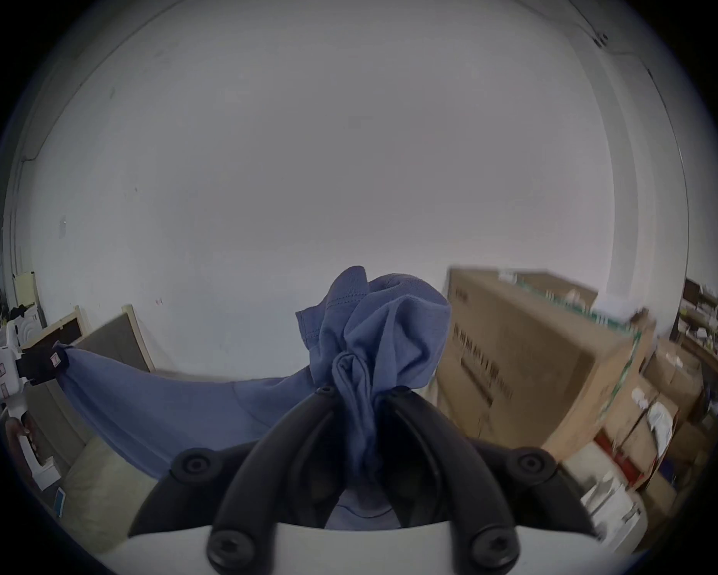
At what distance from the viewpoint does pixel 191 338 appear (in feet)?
2.577

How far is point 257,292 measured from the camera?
29.30 inches

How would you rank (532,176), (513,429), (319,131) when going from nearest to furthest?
(513,429), (319,131), (532,176)

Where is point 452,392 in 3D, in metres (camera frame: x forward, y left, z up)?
(0.705, -0.347, -0.388)

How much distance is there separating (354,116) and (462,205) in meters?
0.486

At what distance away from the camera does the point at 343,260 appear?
731 mm

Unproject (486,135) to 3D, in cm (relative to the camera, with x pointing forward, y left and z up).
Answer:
(61.0, -48.9, 58.6)

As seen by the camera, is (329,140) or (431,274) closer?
(329,140)

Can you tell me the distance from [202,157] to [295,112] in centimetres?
38.1

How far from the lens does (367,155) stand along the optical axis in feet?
2.073

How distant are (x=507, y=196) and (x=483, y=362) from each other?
636 mm

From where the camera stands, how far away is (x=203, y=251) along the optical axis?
2.246ft

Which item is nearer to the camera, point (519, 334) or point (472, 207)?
point (519, 334)

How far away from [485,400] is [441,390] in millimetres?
318

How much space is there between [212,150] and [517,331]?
3.568 feet

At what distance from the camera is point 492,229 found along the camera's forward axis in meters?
0.724

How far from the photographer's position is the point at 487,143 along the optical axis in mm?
621

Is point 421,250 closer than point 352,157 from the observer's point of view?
No

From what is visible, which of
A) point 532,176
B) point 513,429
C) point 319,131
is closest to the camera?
point 513,429

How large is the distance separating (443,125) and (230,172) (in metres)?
0.771

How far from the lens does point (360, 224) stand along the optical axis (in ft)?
2.290

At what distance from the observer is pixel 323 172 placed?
64.1 centimetres

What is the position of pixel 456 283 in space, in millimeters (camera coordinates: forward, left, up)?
(722, -344, 15)
